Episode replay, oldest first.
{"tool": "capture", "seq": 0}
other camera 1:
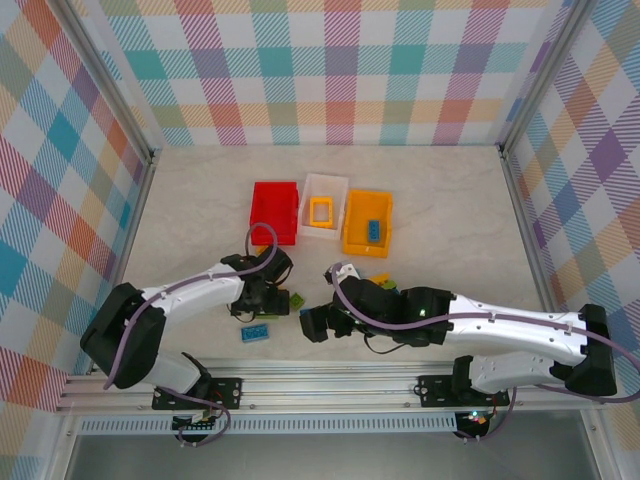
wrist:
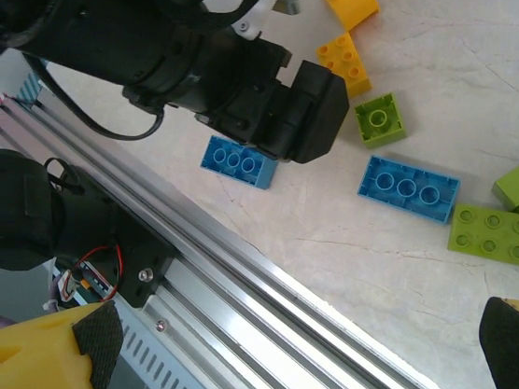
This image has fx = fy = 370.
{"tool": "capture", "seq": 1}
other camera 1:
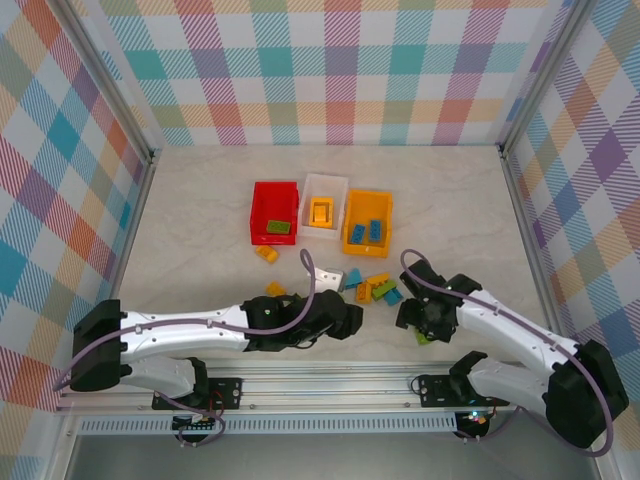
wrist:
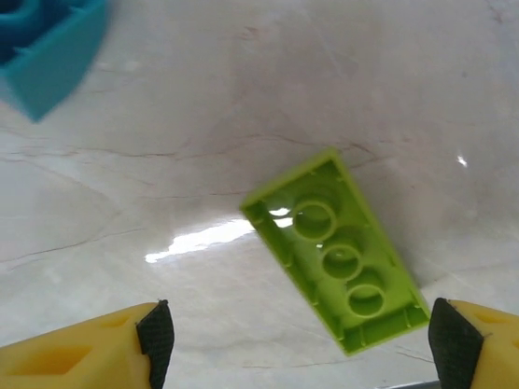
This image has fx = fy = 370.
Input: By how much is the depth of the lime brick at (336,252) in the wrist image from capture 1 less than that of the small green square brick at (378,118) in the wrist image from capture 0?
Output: 17.0 centimeters
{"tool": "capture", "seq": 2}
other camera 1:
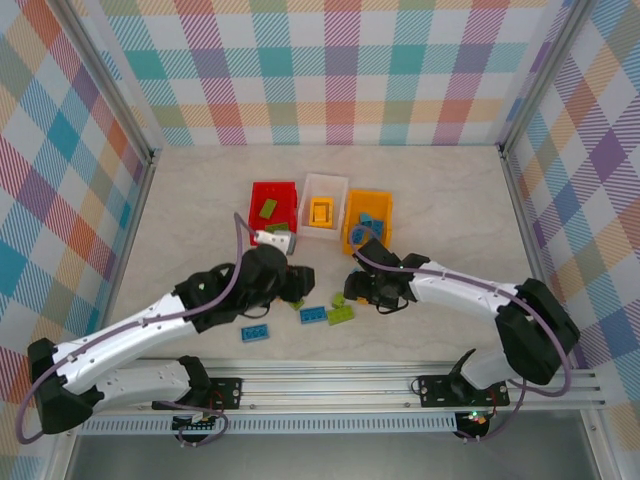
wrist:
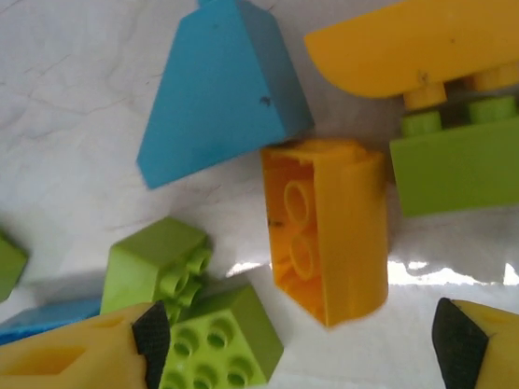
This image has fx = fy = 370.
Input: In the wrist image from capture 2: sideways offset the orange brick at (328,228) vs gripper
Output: right: 0.7 centimeters
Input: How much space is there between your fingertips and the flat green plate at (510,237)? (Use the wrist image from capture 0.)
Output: 18.8 centimeters
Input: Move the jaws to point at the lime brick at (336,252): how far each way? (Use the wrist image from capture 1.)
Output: right: 1.1 centimeters and up: 0.4 centimeters
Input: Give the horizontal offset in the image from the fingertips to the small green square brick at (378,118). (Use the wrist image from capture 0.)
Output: right: 6.2 centimeters
